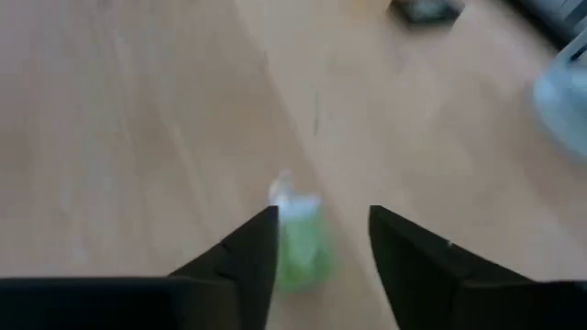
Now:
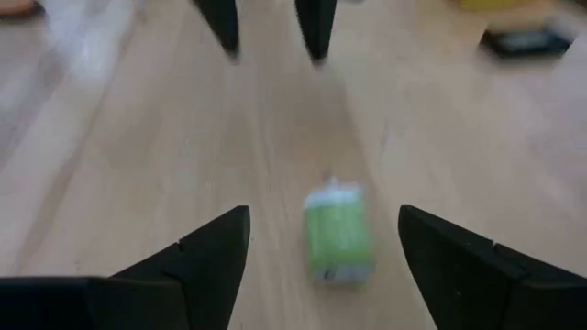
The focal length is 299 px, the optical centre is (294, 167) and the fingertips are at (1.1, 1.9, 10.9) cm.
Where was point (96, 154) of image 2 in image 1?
out of view
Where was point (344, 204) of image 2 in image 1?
[305, 219]
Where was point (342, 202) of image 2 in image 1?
[303, 217]
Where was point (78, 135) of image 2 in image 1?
out of view
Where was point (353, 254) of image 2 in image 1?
[316, 266]
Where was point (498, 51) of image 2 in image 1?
[405, 20]
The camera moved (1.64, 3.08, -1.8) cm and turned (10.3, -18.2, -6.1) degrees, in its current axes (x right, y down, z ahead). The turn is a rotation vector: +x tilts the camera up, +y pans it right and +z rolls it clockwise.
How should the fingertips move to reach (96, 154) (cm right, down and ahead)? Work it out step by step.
In image 1: out of view, so can't triangulate
Depth: about 20.2 cm
Right of the camera = (x - centre x) * depth / focal length = (96 - 294) * 20.2 / 299 = -13.4 cm
Down from the camera = (y - centre y) * depth / focal length = (154 - 167) * 20.2 / 299 = -0.9 cm
Offset = (right, down, depth) - fingertips = (-13.4, -0.9, 20.2) - (1.1, 1.9, 10.9) = (-14.5, -2.8, 9.3) cm
Between the fingers? no
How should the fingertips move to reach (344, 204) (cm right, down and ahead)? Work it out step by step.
In image 1: (305, 219)
Lens distortion: small
Without the rotation = (305, 219) rotated by (-10.3, 18.2, 6.1) degrees = (398, 289)
Parallax in y = 289 - 204 = 85 px
Pixels from centre = 289 - 167 = 122 px
Depth = (focal length * move down - pixels from centre * move ahead) / parallax = (299 * 3.08 - 122 * (-1.8)) / 85 = (920.92 - (-219.6)) / 85 = 1140.52 / 85 = 13.4 cm
Right of the camera = (x - centre x) * depth / focal length = (344 - 294) * 13.4 / 299 = 2.2 cm
Down from the camera = (y - centre y) * depth / focal length = (204 - 167) * 13.4 / 299 = 1.7 cm
Offset = (right, down, depth) - fingertips = (2.2, 1.7, 13.4) - (1.1, 1.9, 10.9) = (1.1, -0.2, 2.5) cm
Between the fingers? no
